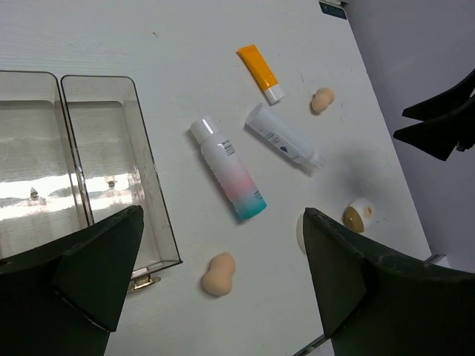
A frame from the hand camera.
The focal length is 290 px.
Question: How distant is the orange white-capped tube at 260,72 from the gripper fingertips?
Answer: 44.0 centimeters

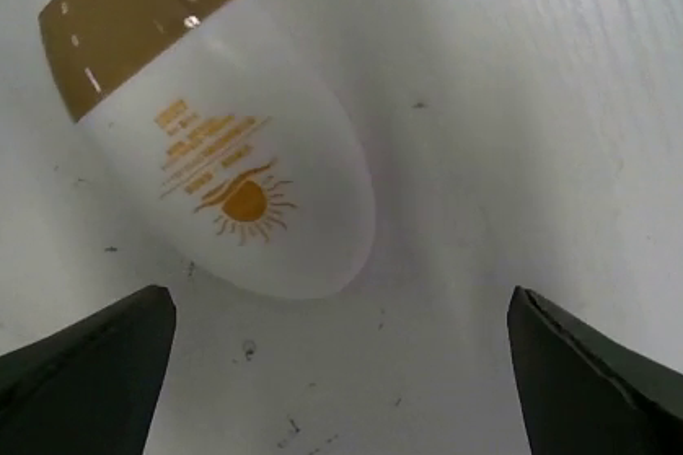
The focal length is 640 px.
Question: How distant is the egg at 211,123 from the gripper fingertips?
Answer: 5.1 centimeters

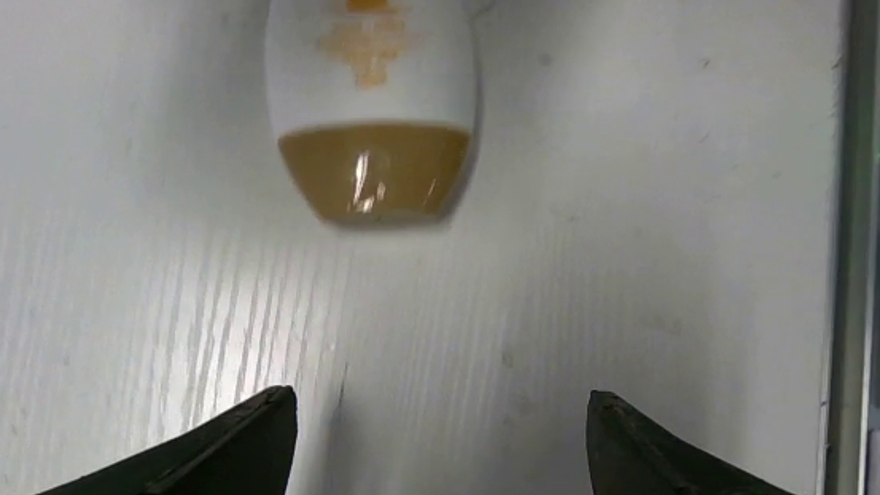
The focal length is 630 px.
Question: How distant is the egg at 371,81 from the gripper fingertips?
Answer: 9.2 centimeters

